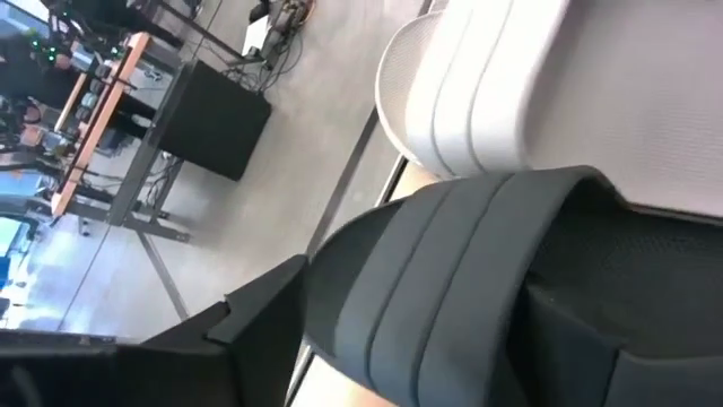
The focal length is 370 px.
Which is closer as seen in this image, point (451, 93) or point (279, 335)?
point (279, 335)

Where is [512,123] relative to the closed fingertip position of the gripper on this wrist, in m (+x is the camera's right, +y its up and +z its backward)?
(0.045, 0.050, -0.026)

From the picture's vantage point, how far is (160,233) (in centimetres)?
263.0

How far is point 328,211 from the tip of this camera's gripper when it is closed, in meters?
1.717

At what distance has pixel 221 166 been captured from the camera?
234.9 centimetres

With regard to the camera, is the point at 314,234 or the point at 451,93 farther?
the point at 314,234

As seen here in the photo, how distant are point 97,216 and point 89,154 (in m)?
0.422

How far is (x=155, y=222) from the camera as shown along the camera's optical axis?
8.748ft

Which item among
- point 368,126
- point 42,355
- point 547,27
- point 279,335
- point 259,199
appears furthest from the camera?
point 259,199

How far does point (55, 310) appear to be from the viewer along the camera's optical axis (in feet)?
11.567

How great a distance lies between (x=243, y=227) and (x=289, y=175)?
0.489 m

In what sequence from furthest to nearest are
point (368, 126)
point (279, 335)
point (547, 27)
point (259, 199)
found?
point (259, 199)
point (368, 126)
point (547, 27)
point (279, 335)

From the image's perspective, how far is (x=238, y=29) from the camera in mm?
3157

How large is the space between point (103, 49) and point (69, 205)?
1090 millimetres

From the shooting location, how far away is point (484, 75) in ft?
0.488

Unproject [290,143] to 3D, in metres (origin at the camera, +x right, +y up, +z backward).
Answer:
(-0.447, 0.385, -2.216)

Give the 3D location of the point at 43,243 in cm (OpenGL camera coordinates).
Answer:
(-306.7, -35.1, -345.7)

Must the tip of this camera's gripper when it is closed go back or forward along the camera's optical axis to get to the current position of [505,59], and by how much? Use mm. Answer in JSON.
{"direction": "forward", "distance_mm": 34}

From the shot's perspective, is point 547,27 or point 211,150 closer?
point 547,27

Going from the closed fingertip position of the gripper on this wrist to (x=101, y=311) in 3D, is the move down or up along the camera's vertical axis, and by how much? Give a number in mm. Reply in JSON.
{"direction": "down", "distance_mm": 963}

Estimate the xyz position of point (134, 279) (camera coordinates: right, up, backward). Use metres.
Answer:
(-1.969, -0.625, -3.112)

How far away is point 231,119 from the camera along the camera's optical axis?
231.1 cm

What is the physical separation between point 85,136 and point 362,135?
1806 mm

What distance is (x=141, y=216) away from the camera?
262.4 centimetres

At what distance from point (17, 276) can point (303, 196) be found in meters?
3.286

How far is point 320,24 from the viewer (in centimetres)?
236.7

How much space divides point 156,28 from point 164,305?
2102 mm
